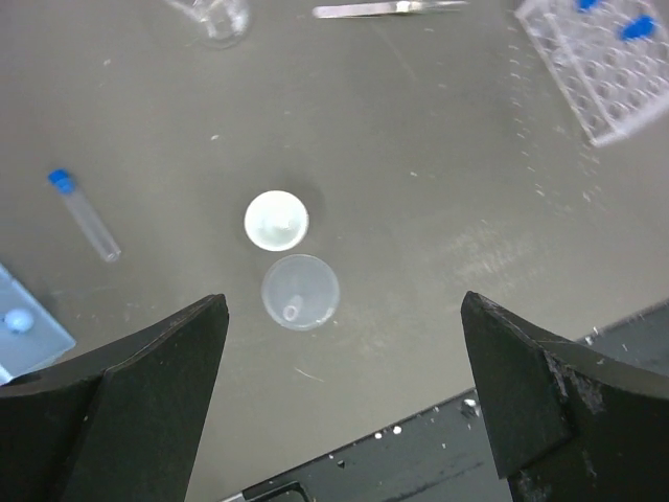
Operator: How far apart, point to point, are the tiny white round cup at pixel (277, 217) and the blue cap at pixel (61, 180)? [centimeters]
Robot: That's roughly 18.5 cm.
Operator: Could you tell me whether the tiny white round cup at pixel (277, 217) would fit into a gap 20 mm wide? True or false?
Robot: false
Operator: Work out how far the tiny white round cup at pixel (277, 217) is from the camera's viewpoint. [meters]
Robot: I'd say 0.311 m.
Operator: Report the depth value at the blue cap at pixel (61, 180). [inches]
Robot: I'd say 13.0 in.
